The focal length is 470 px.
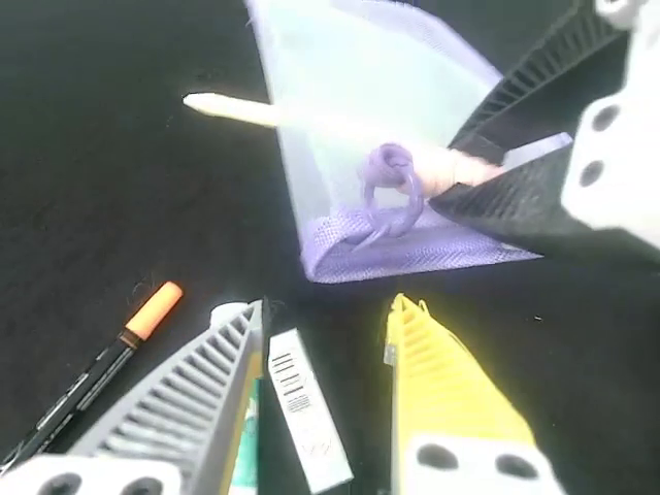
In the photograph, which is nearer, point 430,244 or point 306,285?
point 430,244

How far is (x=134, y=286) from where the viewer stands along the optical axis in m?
0.226

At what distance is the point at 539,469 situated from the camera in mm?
70

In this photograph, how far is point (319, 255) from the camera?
6.16 inches

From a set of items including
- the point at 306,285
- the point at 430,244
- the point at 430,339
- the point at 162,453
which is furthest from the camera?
the point at 306,285

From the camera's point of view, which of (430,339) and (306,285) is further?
(306,285)

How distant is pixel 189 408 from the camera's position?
0.089 metres

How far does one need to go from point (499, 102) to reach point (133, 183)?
199 mm

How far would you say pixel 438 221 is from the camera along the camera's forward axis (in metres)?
0.149

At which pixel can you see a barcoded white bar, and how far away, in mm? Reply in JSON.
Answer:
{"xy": [304, 413], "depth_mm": 174}

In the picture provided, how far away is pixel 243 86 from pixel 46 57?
0.458ft

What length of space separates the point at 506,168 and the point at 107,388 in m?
0.178

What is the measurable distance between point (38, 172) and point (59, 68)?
0.090 m

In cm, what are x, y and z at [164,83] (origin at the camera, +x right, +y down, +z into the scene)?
(-10.0, -10.2, 30.4)

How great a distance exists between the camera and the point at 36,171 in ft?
0.875

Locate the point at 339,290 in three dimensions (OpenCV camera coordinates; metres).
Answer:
(0.010, 0.023, 0.220)

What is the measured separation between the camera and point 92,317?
22.0 cm

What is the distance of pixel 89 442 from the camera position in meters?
0.078
